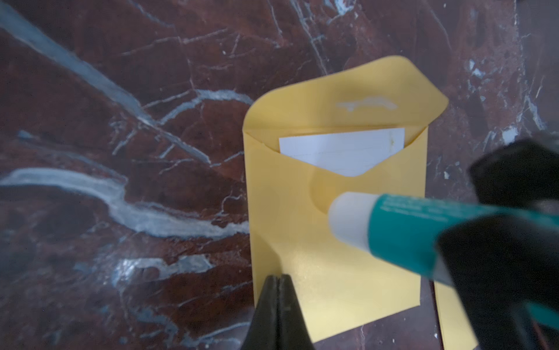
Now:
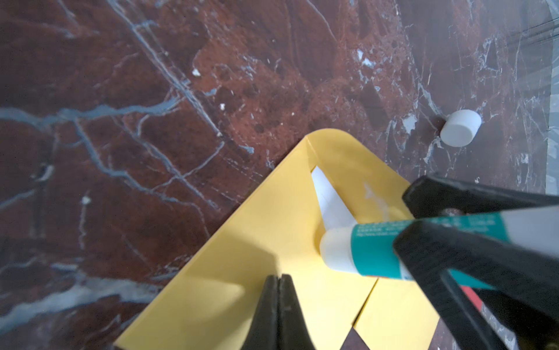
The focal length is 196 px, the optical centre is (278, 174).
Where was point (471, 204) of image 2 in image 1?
moved
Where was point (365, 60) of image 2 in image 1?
[475, 70]
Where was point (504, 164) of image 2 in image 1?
out of view
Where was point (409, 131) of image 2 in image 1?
[507, 144]
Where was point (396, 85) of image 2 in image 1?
[502, 96]
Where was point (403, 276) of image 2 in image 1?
moved
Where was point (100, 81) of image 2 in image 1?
[288, 79]
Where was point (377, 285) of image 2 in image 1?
hidden
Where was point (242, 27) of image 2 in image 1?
[380, 39]
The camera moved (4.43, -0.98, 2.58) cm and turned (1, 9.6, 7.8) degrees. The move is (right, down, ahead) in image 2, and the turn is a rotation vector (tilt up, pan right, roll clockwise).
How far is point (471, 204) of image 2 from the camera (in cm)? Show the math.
In image 1: it moved, so can't triangulate
Estimated depth ≈ 7.4 cm
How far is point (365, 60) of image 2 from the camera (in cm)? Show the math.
In image 1: (475, 70)
Lens distortion: small, but non-square pixels can throw off triangulation
Estimated depth ≈ 13.2 cm
